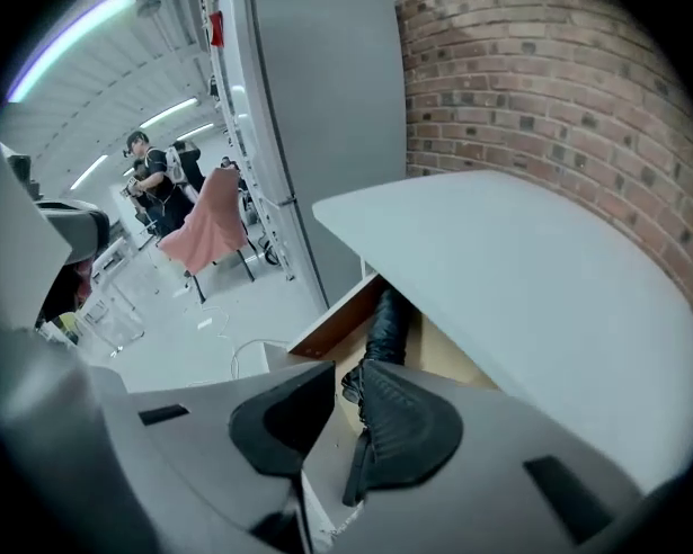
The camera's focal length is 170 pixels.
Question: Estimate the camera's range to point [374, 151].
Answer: Around 523mm.

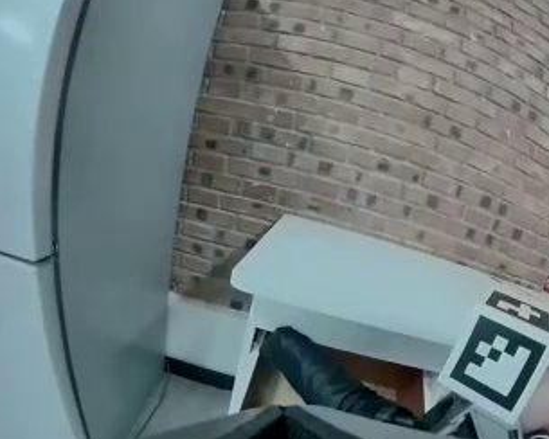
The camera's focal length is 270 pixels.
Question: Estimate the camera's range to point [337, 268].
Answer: Around 435mm.

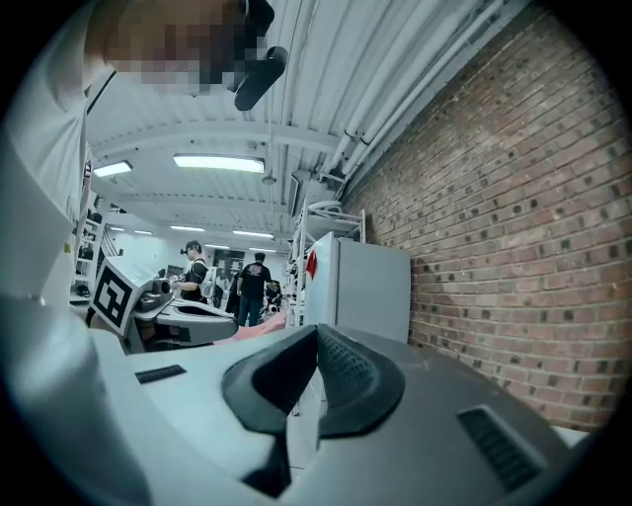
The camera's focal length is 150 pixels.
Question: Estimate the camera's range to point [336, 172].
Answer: Around 1741mm.

